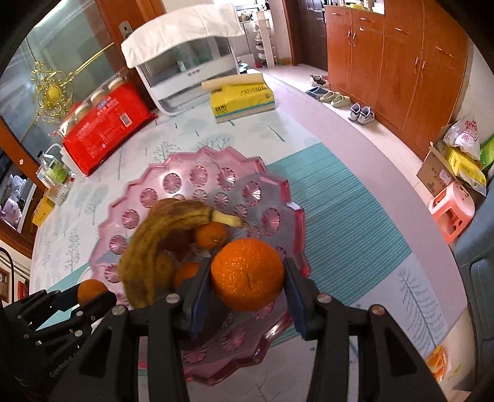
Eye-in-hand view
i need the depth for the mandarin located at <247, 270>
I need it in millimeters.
It's roughly 100mm from the lens.
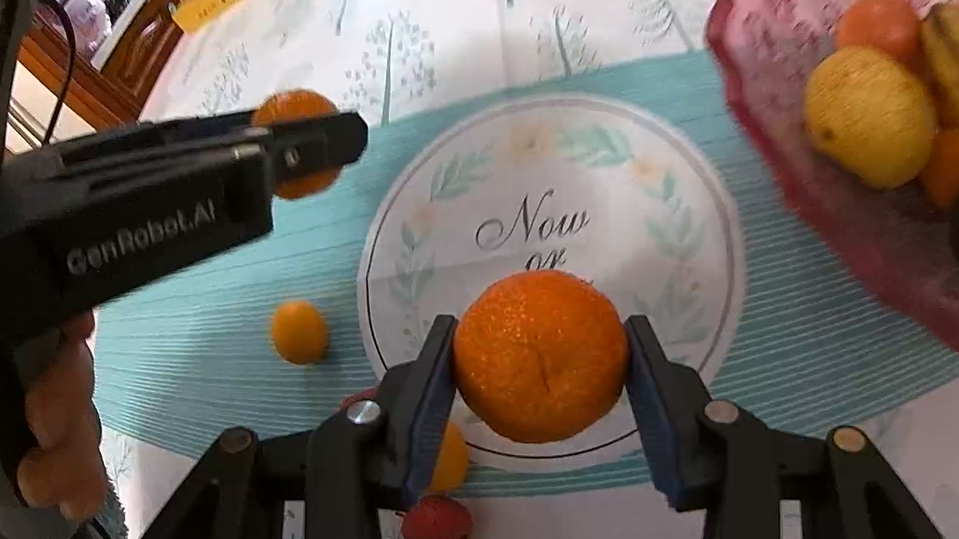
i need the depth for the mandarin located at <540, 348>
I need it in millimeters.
It's roughly 99mm from the lens.
